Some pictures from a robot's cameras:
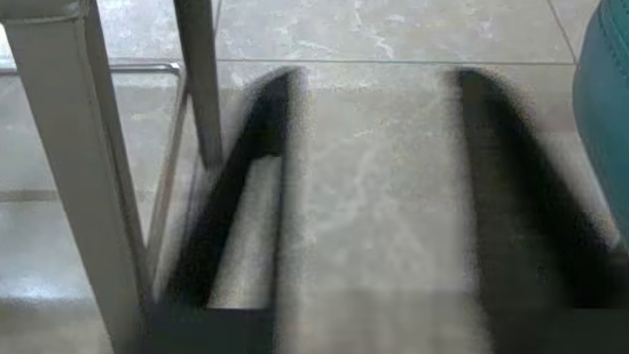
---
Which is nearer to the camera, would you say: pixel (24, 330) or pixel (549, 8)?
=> pixel (24, 330)
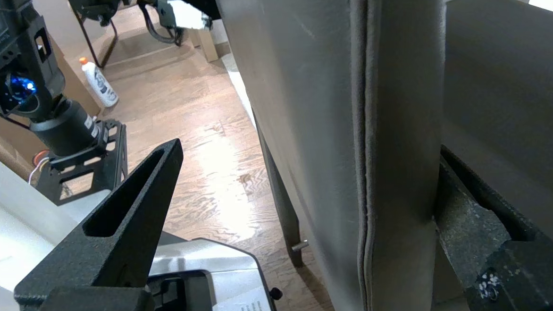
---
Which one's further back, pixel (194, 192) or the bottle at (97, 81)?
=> bottle at (97, 81)
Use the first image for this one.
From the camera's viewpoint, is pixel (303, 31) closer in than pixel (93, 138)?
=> no
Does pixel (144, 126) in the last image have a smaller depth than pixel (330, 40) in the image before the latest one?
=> no
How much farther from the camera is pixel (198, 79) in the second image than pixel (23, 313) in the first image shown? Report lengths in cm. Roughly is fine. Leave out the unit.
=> 77
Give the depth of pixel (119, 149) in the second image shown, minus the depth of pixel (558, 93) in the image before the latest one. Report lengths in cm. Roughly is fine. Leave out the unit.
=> -59
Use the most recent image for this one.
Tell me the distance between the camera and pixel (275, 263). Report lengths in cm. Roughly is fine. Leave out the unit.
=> 81
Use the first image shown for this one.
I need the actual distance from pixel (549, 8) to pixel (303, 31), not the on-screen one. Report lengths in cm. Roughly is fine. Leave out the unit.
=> 45
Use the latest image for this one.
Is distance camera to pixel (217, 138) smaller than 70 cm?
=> no
